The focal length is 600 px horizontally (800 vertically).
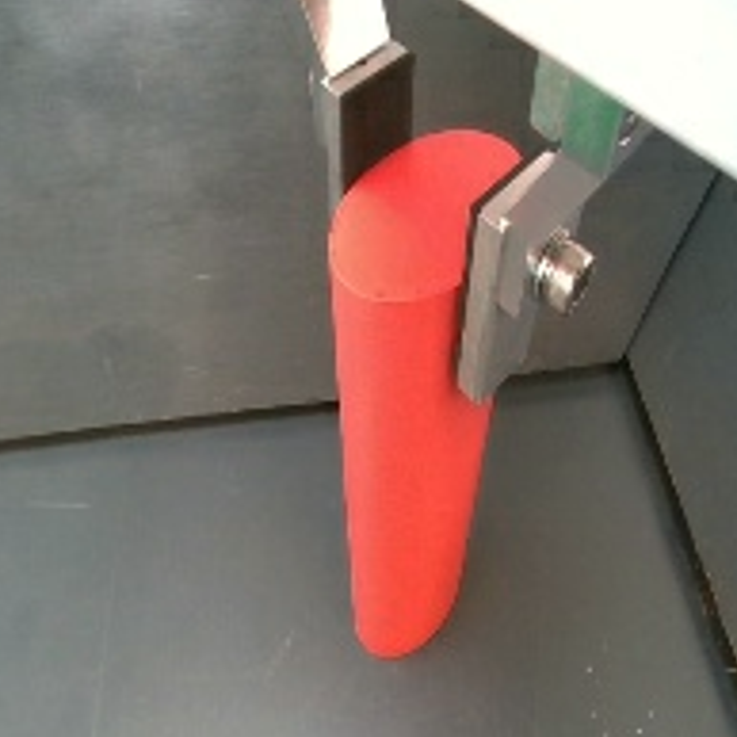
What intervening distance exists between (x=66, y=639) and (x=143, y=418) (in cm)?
8.3

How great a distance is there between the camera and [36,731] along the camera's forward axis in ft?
0.75

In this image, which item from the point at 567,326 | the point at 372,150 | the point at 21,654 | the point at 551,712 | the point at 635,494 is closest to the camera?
the point at 372,150

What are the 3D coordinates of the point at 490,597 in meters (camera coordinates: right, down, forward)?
(0.052, 0.073, 0.247)

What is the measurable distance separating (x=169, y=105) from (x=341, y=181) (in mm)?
166

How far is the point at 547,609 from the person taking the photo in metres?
0.24

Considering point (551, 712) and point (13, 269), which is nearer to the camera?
point (551, 712)

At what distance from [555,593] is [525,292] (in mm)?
162

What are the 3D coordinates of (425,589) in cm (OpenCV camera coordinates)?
(2.0, 5.9, 20.7)

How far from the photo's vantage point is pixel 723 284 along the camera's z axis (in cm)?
27.0

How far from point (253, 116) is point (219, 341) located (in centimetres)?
8.0

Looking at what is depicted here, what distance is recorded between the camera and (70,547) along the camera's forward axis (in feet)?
0.88

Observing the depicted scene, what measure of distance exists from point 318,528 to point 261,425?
0.180 ft

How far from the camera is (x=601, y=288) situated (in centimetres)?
29.4

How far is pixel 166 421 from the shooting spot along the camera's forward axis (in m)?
0.30

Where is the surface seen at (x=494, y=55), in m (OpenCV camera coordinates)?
(0.059, -0.109, 0.283)

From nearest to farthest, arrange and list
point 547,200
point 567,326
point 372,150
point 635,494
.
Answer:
point 547,200 < point 372,150 < point 635,494 < point 567,326

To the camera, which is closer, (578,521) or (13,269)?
(578,521)

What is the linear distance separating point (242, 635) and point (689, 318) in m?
0.23

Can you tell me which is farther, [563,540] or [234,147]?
[234,147]

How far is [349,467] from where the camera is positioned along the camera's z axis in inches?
6.93

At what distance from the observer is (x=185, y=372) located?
292mm

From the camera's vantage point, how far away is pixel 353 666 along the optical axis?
0.770 ft
